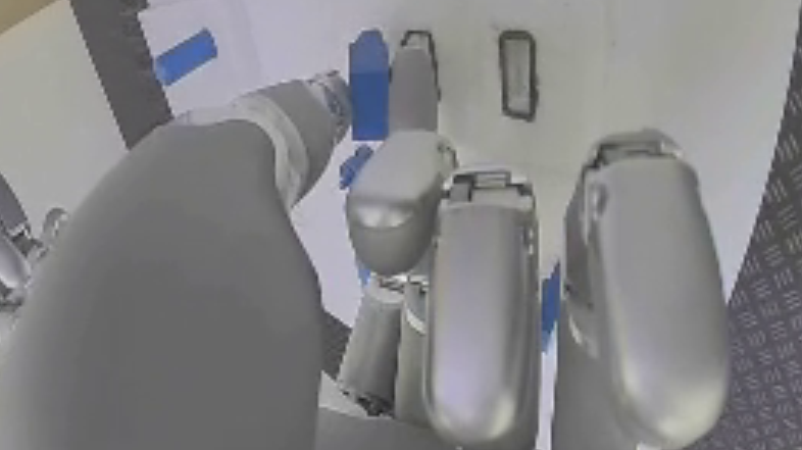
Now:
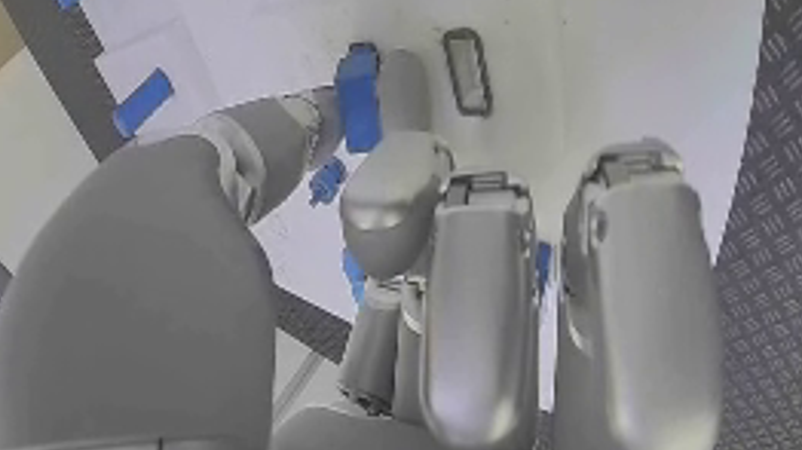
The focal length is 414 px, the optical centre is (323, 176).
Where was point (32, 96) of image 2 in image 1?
[63, 43]
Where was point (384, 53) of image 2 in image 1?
[439, 44]
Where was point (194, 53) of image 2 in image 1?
[244, 20]
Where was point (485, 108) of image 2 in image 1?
[528, 112]
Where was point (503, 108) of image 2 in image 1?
[546, 114]
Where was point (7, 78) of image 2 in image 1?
[44, 21]
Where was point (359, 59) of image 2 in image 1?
[415, 47]
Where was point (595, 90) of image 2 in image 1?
[633, 113]
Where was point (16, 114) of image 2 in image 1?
[43, 62]
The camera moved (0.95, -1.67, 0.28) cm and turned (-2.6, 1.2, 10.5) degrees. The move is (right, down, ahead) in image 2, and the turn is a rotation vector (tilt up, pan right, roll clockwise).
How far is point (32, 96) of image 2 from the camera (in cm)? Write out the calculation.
Same point in image 1: (63, 43)
Lens distortion: too large to triangulate
Depth ~ 115.2 cm
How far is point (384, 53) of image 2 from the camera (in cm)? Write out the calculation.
Same point in image 1: (439, 44)
Lens distortion: too large to triangulate
Depth ~ 13.0 cm
